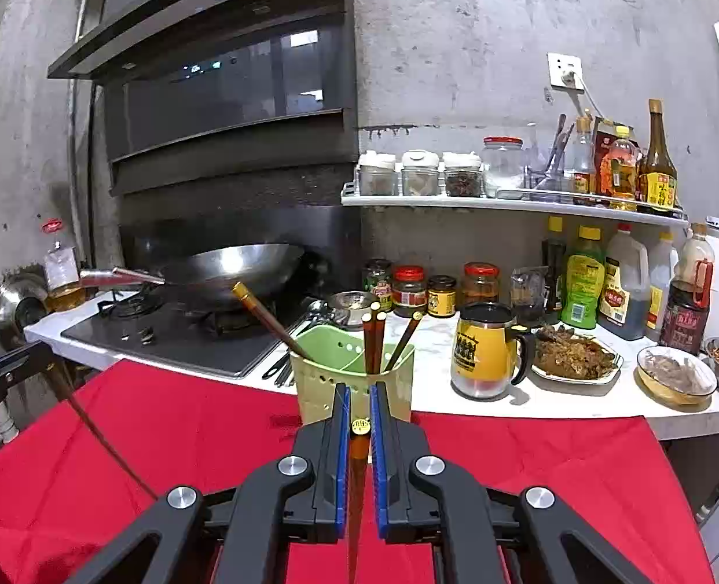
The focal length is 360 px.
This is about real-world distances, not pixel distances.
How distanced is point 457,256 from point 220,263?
62.0cm

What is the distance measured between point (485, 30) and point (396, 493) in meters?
0.937

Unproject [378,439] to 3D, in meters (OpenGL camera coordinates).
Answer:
(0.005, -0.041, -0.093)

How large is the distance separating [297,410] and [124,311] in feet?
2.346

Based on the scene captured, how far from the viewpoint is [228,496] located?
0.234ft

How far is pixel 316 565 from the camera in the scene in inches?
10.34

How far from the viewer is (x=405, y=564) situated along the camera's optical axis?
0.261 meters

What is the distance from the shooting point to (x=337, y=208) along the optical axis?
88.8 cm

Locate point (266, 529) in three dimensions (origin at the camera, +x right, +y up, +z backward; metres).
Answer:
(-0.019, -0.047, -0.058)

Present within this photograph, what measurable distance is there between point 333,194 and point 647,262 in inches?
30.83

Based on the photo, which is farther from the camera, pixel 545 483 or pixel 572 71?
pixel 572 71

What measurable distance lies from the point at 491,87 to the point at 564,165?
0.251 metres

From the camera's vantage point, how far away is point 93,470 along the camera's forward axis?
1.128ft

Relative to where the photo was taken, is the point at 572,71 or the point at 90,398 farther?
the point at 572,71

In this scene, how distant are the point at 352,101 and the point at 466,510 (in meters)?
0.853

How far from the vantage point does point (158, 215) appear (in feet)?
3.416

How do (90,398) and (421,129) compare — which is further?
(421,129)

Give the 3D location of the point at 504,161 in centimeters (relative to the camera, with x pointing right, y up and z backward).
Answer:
(30.1, 27.5, -66.6)

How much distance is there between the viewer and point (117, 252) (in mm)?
1161

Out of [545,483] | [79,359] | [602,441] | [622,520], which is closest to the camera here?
[622,520]

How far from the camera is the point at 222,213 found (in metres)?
0.976

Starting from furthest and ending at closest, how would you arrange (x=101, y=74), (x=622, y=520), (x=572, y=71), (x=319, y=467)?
1. (x=101, y=74)
2. (x=572, y=71)
3. (x=622, y=520)
4. (x=319, y=467)

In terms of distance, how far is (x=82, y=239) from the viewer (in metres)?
1.092
